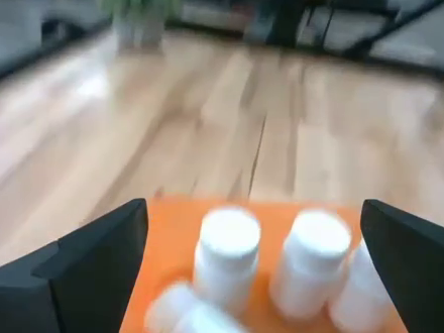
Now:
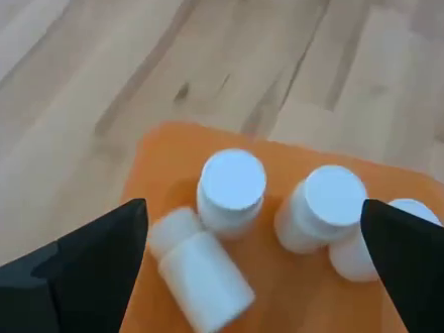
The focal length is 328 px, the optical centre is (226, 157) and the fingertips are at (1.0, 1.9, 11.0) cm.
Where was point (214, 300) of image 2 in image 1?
out of view
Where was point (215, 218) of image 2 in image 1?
[215, 277]
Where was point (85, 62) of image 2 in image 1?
[63, 179]
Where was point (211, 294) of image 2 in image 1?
out of view
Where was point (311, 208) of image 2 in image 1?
[305, 245]
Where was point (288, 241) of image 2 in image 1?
[288, 304]
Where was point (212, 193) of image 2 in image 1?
[213, 243]
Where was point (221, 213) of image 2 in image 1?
[221, 266]
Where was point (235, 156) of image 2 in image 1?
[228, 212]
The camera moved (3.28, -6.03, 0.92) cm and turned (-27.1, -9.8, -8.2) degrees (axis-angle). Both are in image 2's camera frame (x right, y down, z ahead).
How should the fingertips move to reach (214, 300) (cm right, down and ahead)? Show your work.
Same point in image 1: out of view, so can't triangulate
Depth ≈ 18.5 cm
Right of the camera = (x - centre x) × depth / focal length = (214 - 226) × 18.5 / 328 = -0.7 cm
Down from the camera = (y - centre y) × depth / focal length = (300 - 157) × 18.5 / 328 = 8.1 cm
Offset = (right, down, depth) - fingertips = (-0.7, 8.1, 18.5) - (1.0, 1.9, 11.0) = (-1.7, 6.2, 7.5) cm
If I closed now, would that point be between the fingertips? no
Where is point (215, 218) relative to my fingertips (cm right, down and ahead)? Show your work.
Same point in image 1: (215, 277)
Lens distortion: small
Corrected for the turn = (215, 277) rotated by (27.1, 9.8, 8.2) degrees = (266, 118)
Disparity in y = 118 - 218 = -100 px
Pixels from centre = 118 - 157 = -39 px
Depth = (focal length × move down - pixels from centre × move ahead) / disparity = (328 × (-6.03) - (-39) × 0.92) / (-100) = (-1977.84 - (-35.88)) / (-100) = -1941.96 / (-100) = 19.4 cm
Right of the camera = (x - centre x) × depth / focal length = (215 - 226) × 19.4 / 328 = -0.7 cm
Down from the camera = (y - centre y) × depth / focal length = (218 - 157) × 19.4 / 328 = 3.6 cm
Offset = (right, down, depth) - fingertips = (-0.7, 3.6, 19.4) - (1.0, 1.9, 11.0) = (-1.7, 1.7, 8.4) cm
If I closed now, would that point be between the fingertips? no
